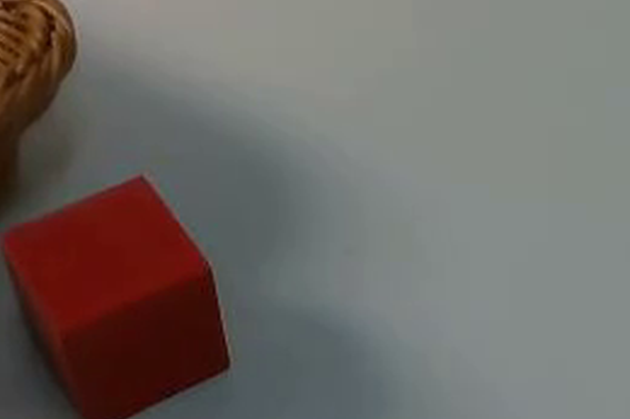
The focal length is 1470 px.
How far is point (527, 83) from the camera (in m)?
0.583
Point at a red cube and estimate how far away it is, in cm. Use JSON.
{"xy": [115, 284], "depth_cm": 44.2}
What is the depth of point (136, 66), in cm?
58.7
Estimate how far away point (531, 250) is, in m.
0.524
